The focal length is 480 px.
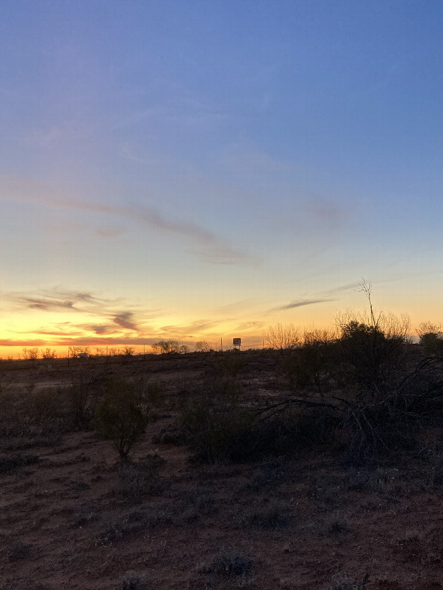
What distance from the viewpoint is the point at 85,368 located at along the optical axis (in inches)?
1595

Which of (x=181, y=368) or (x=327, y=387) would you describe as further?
(x=181, y=368)

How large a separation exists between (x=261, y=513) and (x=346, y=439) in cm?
450

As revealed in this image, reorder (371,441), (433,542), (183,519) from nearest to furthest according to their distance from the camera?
(433,542) → (183,519) → (371,441)

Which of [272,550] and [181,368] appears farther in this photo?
[181,368]

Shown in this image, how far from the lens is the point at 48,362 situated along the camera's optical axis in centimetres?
5583

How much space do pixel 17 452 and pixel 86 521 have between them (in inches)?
245

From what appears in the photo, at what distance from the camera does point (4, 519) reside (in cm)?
838

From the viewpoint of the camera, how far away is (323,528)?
7064 millimetres

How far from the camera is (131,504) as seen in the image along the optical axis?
8.71m

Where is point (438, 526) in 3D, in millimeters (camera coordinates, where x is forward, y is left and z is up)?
(6835, -3055, -3263)

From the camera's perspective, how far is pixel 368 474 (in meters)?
9.19

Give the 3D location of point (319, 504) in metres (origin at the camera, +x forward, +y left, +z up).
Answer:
(8.06, -1.63, -3.48)

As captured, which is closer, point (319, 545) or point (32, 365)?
point (319, 545)

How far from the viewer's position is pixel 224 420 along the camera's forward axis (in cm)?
1140

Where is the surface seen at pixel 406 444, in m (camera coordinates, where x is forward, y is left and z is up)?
(10.68, -4.09, -3.32)

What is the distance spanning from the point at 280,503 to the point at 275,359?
104 feet

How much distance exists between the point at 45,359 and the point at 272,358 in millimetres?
34960

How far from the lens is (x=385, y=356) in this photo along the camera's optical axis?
49.9 ft

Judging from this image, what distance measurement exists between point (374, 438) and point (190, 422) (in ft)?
14.3

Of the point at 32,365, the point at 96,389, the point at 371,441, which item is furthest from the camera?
the point at 32,365

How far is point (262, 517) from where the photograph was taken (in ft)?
24.6

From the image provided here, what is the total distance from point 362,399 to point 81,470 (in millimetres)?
7660
